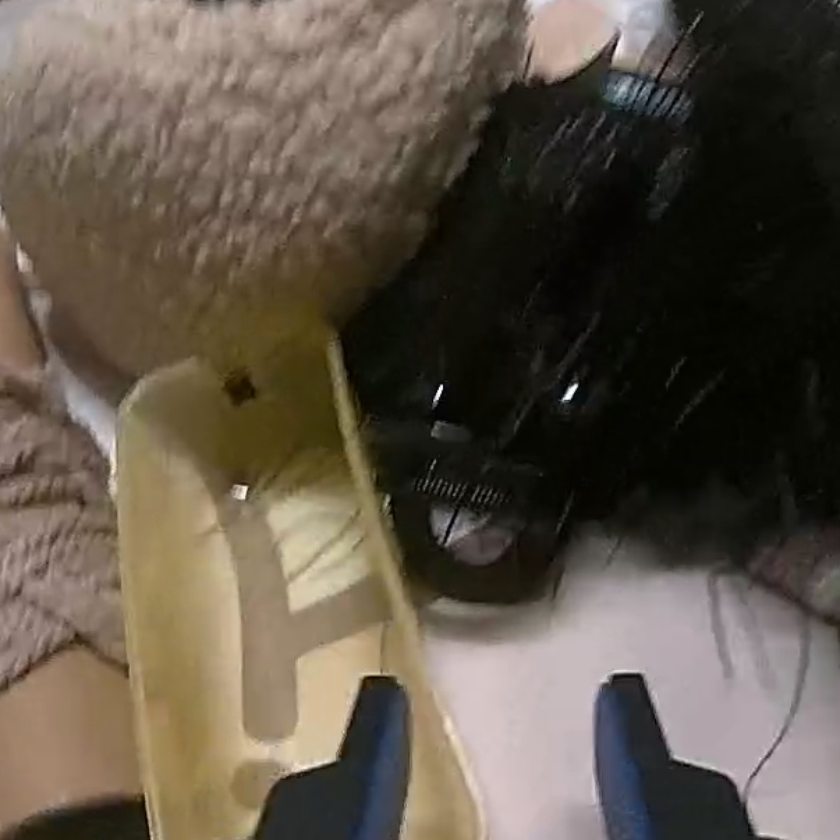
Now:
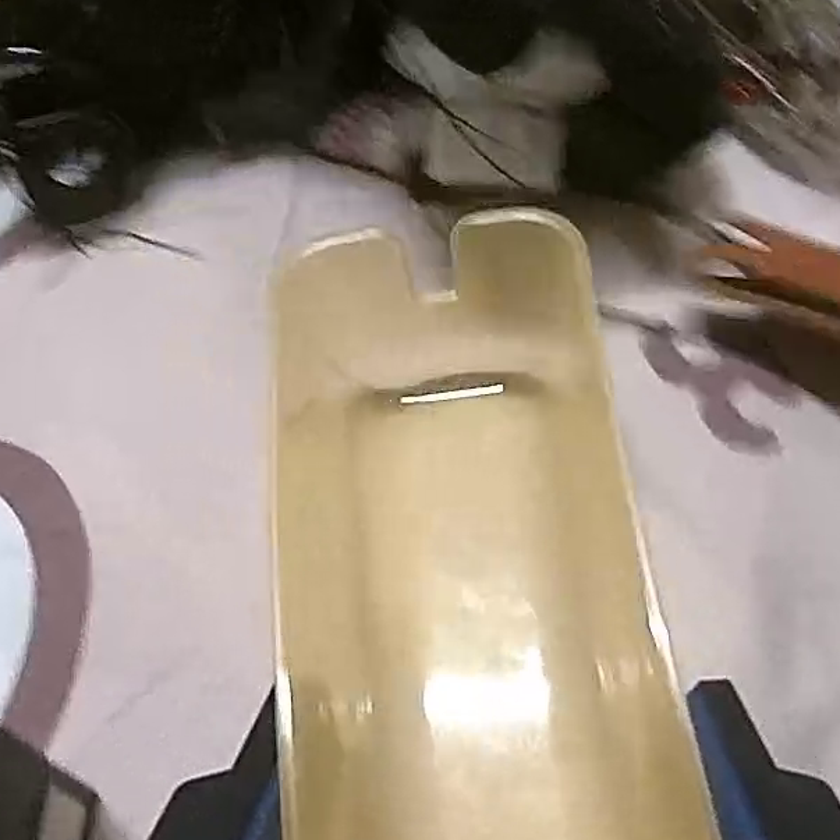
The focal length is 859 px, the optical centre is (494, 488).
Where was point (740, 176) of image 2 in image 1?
out of view
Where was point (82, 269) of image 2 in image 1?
[472, 671]
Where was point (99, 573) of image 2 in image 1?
out of view
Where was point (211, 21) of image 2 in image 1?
[686, 415]
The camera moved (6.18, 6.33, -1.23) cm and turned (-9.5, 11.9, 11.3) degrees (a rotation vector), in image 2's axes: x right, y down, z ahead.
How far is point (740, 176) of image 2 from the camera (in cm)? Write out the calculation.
In image 1: out of view, so can't triangulate
Depth: about 20.9 cm
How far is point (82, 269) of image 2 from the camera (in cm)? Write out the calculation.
In image 1: (472, 671)
Lens distortion: too large to triangulate
Depth: about 18.0 cm
